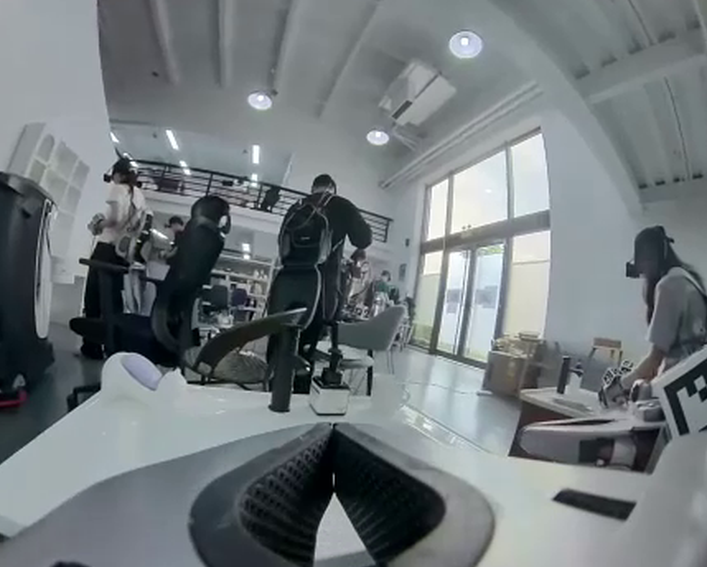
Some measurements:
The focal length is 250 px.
Which of the two, the point at (126,327) or the point at (477,223), is further from the camera? Use a full sentence.
In this photo, of the point at (126,327) and the point at (477,223), the more distant one is the point at (477,223).
Which of the two, the point at (475,152) or the point at (393,149), is further from the camera? Use a full sentence.
In this photo, of the point at (475,152) and the point at (393,149), the more distant one is the point at (393,149).
Which of the two, the point at (159,142) or the point at (290,422), is further from the camera? Use a full sentence.
In this photo, of the point at (159,142) and the point at (290,422), the more distant one is the point at (159,142).
What depth does the camera see the point at (340,127) at? No need to be exact. Use a full sentence.
The point at (340,127) appears at a camera distance of 6.2 meters.
Based on this photo, what's the distance between the point at (290,422) and the point at (475,152)? No need to be exact. Use a full sentence.
The point at (290,422) and the point at (475,152) are 5.9 meters apart.
Please estimate how far the point at (477,223) lies from the point at (340,127). No need to be exact. Use a full sentence.
Taking depth into account, the point at (477,223) and the point at (340,127) are 4.3 meters apart.
Give me the direct distance from the point at (393,149) to the point at (159,142). No need to be exact. Use a full sentence.
The segment joining the point at (393,149) and the point at (159,142) has a length of 6.4 meters.
